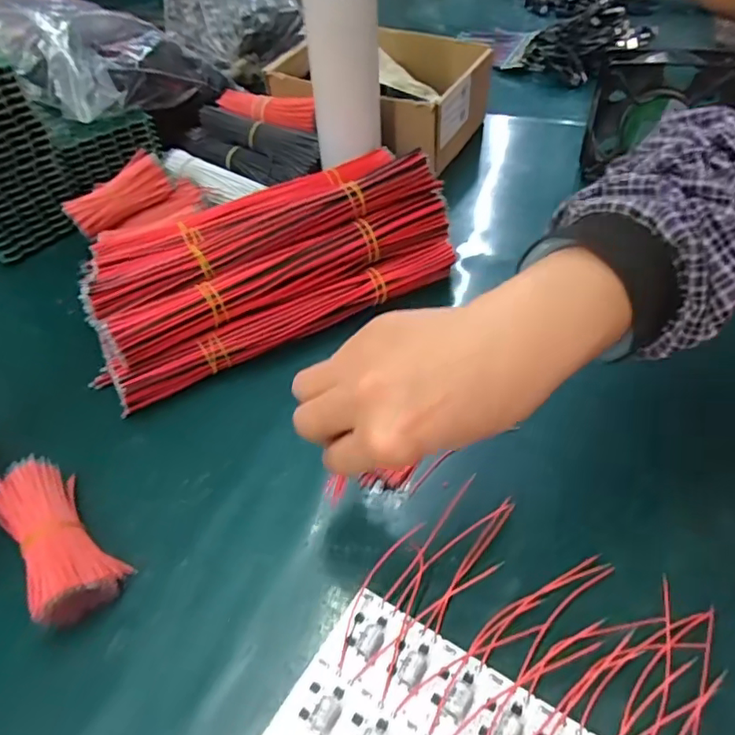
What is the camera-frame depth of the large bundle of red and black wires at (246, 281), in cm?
47.3
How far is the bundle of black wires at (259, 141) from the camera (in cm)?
63.2
